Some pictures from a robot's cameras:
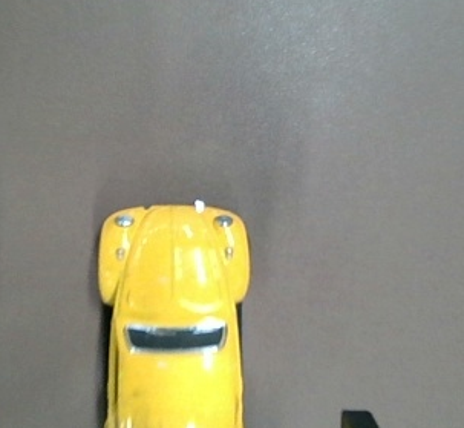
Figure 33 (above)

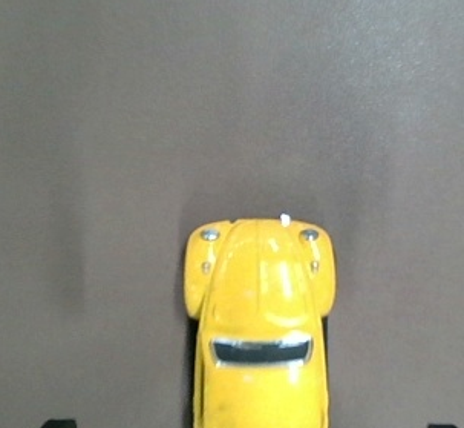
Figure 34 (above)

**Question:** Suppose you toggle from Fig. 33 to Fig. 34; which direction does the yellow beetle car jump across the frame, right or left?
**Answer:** right

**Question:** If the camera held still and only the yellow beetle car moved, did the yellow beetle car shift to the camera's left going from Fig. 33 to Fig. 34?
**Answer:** no

